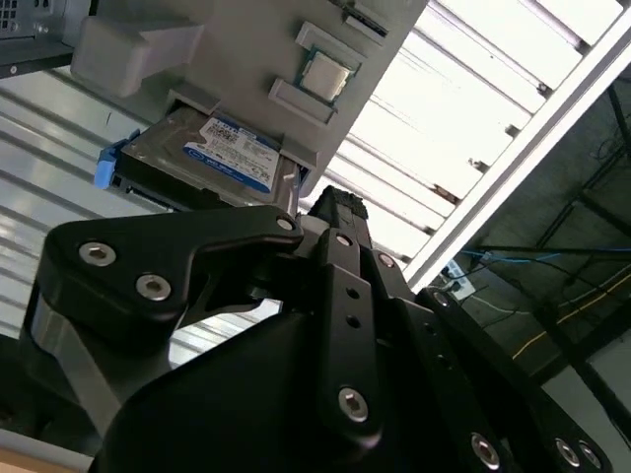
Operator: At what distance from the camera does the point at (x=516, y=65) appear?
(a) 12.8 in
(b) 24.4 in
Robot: (a) 12.8 in
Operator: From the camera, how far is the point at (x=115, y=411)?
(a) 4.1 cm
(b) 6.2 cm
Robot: (b) 6.2 cm
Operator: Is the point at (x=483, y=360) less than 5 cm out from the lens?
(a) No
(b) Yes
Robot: (a) No
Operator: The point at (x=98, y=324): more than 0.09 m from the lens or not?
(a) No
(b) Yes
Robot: (a) No
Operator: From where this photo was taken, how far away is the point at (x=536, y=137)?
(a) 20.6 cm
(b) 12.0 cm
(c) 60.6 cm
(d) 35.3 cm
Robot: (d) 35.3 cm
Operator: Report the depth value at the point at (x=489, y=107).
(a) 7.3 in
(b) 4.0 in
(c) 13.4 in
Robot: (c) 13.4 in
